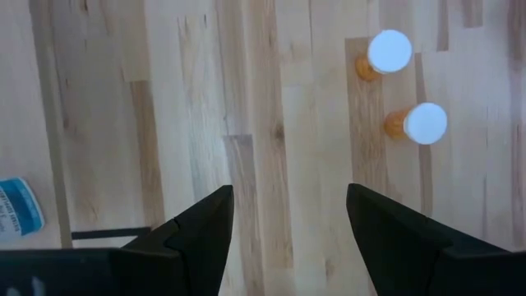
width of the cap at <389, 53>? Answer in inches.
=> approx. 1.9 inches
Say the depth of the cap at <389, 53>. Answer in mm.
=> approx. 285 millimetres
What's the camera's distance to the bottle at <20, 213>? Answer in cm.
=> approx. 20.2 centimetres
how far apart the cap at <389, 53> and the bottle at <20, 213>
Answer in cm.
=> approx. 36.6 centimetres
